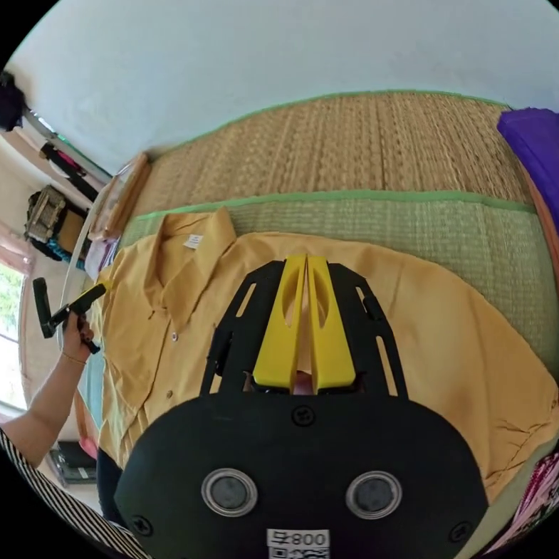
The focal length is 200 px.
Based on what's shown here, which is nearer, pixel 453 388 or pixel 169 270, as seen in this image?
pixel 453 388

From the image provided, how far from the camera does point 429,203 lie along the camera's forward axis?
15.9cm

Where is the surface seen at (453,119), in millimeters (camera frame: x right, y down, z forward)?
(249, -233, 155)

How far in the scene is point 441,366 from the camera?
12.2 cm

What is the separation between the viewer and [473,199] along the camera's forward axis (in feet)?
0.440

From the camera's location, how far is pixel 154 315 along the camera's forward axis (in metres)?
0.303

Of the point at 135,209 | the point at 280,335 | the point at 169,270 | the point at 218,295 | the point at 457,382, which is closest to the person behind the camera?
the point at 280,335

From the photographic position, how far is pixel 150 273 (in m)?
0.303

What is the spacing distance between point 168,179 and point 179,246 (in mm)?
263

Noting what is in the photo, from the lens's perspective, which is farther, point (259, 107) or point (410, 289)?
point (259, 107)

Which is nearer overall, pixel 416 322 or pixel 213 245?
pixel 416 322

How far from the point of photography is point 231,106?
1.102ft

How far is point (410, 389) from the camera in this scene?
130 mm

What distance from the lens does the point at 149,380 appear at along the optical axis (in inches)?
10.95

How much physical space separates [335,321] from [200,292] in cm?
21.6

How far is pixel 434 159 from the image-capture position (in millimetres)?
164

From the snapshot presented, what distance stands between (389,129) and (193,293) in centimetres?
35.2

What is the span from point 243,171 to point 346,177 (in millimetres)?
175

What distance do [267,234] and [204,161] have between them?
0.943 ft

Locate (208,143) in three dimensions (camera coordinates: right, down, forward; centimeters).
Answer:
(-17.8, -31.3, 39.0)

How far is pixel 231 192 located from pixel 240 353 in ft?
0.943

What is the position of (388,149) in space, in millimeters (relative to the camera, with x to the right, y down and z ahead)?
(135, -163, 193)

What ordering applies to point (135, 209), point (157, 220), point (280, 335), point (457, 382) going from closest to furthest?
point (280, 335) → point (457, 382) → point (157, 220) → point (135, 209)
